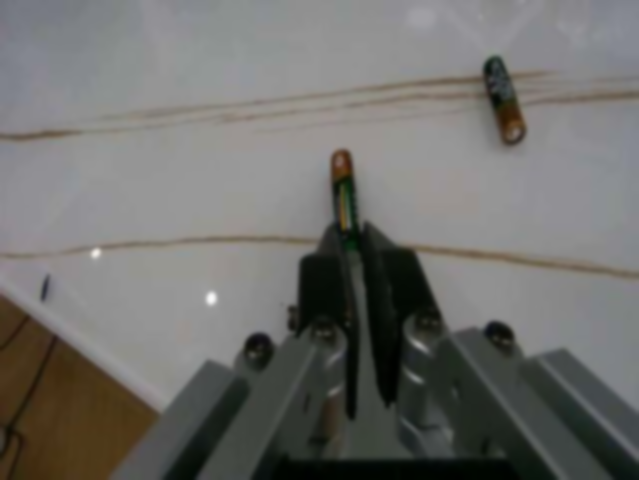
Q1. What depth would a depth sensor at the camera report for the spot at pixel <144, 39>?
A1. About 22.3 cm

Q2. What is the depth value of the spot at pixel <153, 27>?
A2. About 22.7 cm

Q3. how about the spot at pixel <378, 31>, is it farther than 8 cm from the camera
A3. Yes

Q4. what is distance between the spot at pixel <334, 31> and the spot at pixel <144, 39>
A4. About 13.4 cm

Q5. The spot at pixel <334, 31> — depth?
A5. About 19.8 cm

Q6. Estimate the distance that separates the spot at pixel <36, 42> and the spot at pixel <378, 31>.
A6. About 25.4 cm

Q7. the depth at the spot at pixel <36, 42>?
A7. About 24.2 cm

